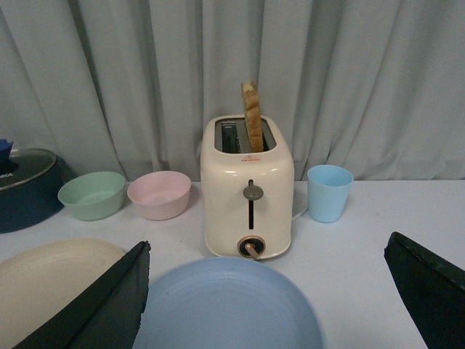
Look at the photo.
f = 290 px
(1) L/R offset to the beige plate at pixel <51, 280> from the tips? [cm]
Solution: left 26.2
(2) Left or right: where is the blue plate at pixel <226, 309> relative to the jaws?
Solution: left
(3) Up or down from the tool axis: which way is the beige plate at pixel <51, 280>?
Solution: down
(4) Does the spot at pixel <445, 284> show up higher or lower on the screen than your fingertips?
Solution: lower
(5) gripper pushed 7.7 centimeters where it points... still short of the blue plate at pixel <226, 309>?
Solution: yes
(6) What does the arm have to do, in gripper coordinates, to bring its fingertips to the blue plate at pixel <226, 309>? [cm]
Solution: left 1.7; down 25.1; forward 15.3
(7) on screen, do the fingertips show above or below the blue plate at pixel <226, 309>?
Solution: above
